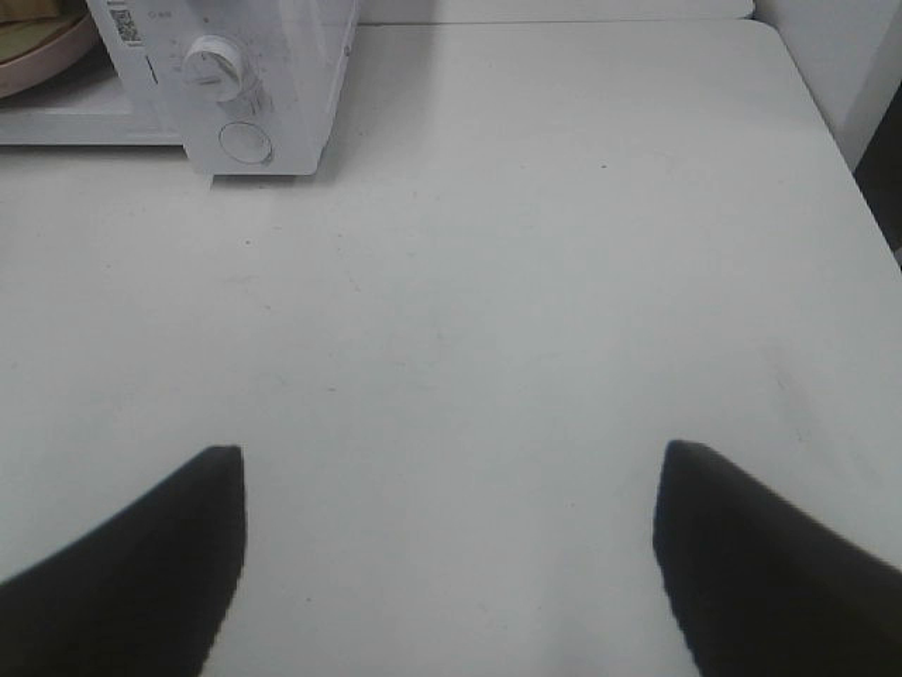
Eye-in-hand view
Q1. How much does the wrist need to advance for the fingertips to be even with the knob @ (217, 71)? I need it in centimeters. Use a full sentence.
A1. In the pointing direction, the distance still to close between the jaws and the knob @ (217, 71) is 36.8 cm.

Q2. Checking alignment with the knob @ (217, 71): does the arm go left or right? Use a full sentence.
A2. The knob @ (217, 71) is positioned to the gripper's left.

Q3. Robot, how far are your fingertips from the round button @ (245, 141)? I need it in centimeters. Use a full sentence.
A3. Distance from the claw tips to the round button @ (245, 141) is estimated at 43.8 cm.

